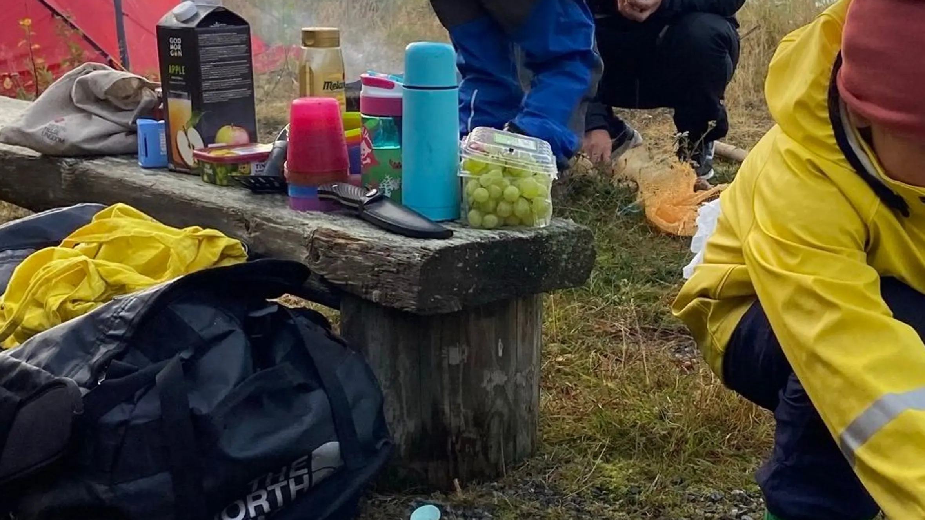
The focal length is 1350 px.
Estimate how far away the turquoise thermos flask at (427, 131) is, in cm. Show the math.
Edges: (431, 42), (431, 219)
Actual span: about 36.7 cm
Span in pixels = 219 - 42 = 177 px
Distance = focal length * actual span / span in pixels = 1350 * 36.7 / 177 = 279.9 cm
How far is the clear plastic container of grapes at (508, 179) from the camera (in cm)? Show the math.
Edges: (506, 129), (505, 229)
Actual span: about 20.7 cm
Span in pixels = sqrt((506 - 505)^2 + (229 - 129)^2) = 100 px
Distance = focal length * actual span / span in pixels = 1350 * 20.7 / 100 = 279.4 cm
